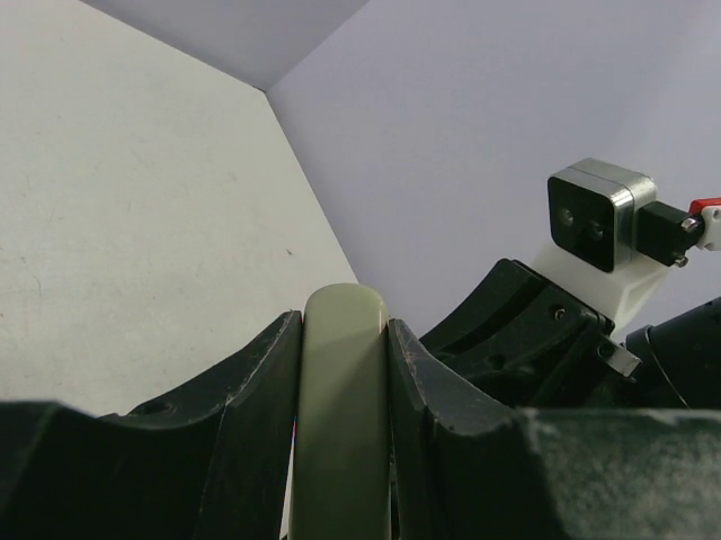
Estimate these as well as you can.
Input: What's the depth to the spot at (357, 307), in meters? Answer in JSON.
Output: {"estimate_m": 0.137}
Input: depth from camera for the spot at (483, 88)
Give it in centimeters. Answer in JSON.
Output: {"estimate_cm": 77.7}
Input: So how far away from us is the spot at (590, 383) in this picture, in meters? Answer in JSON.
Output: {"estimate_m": 0.189}
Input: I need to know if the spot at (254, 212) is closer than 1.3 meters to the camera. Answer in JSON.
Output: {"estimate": true}
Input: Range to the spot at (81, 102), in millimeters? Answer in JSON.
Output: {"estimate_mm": 490}
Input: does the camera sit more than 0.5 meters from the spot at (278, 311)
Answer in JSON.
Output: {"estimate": true}
